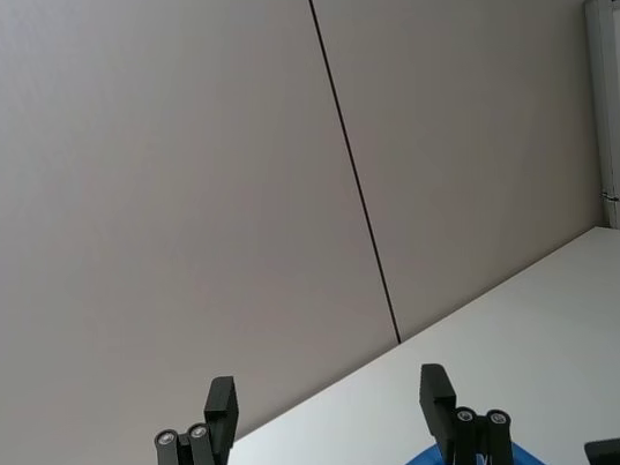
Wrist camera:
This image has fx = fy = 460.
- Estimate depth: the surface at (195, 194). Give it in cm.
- 46.0 centimeters, roughly.
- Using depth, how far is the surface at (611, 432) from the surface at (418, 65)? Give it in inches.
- Somewhere around 16.9 inches.
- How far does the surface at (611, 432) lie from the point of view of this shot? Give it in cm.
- I'd estimate 38.8 centimeters.
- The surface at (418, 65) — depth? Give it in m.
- Approximately 0.555 meters.
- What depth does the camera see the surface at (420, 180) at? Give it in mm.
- About 583 millimeters.
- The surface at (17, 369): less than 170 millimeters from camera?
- no
